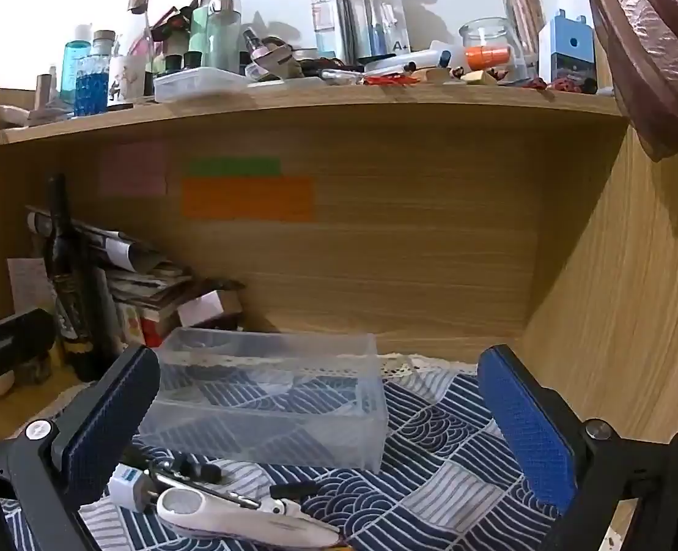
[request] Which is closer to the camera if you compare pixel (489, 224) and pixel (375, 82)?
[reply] pixel (375, 82)
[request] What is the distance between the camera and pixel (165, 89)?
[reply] roughly 26.3 cm
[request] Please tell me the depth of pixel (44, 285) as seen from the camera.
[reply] roughly 44.6 cm
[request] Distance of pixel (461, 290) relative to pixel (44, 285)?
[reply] roughly 62.4 cm
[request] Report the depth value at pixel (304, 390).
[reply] roughly 46.9 cm
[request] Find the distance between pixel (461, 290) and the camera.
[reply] roughly 51.3 cm
